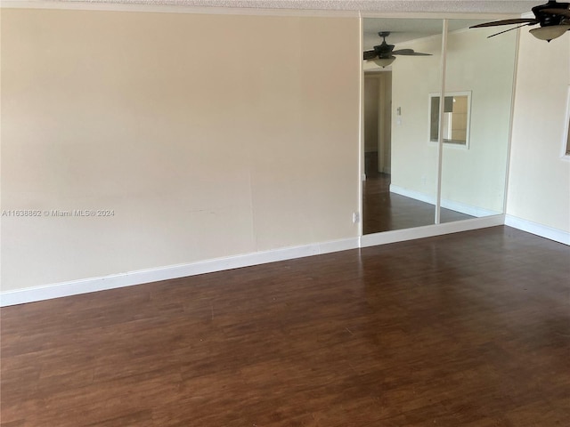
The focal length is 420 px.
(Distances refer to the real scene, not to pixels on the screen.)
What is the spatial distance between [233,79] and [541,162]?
11.4ft

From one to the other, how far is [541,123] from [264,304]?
144 inches

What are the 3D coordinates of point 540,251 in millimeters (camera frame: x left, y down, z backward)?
(-2619, 389, -4289)

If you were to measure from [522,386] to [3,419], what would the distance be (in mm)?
2788

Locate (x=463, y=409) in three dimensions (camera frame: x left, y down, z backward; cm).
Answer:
(-91, 101, -214)

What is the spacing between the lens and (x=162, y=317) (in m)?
3.24

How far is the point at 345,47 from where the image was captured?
4102 mm

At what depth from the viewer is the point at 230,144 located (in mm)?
3887

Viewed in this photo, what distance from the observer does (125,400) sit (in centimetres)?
231

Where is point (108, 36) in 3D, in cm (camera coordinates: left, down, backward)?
(142, -143, -336)

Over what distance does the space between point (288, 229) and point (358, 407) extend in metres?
2.27

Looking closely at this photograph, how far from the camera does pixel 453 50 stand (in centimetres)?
460

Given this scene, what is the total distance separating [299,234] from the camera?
4312mm

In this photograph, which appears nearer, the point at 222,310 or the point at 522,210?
the point at 222,310

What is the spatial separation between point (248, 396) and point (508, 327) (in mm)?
1853

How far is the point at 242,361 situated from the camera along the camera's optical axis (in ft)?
8.64

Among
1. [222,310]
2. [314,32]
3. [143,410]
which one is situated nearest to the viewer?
[143,410]

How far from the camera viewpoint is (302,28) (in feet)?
12.8

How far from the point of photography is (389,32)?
4.35 metres

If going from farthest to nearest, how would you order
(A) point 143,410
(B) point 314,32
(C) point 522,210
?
1. (C) point 522,210
2. (B) point 314,32
3. (A) point 143,410

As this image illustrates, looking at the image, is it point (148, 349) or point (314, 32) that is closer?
point (148, 349)

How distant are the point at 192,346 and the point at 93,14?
267 cm

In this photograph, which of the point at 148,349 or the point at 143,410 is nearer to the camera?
the point at 143,410
